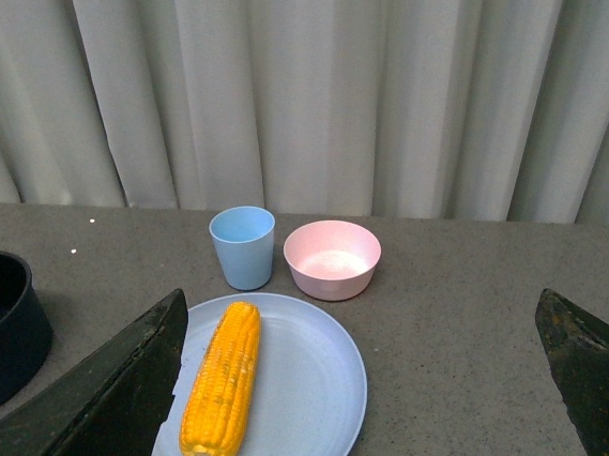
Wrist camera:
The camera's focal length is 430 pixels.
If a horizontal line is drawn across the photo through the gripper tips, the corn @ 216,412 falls below it.
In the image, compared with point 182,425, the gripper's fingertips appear higher.
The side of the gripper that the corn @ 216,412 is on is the left.
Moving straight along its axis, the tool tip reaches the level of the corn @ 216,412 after 0.130 m.
